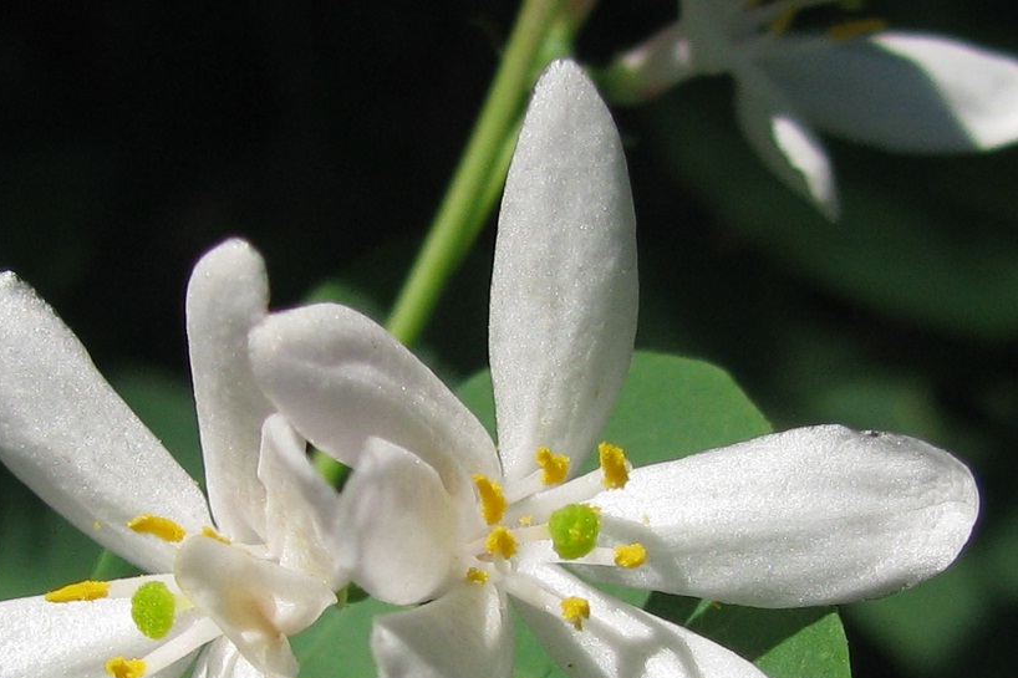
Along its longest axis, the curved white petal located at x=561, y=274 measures 1.2cm.
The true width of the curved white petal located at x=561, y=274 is 0.4cm.
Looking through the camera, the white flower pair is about 6.0cm away.
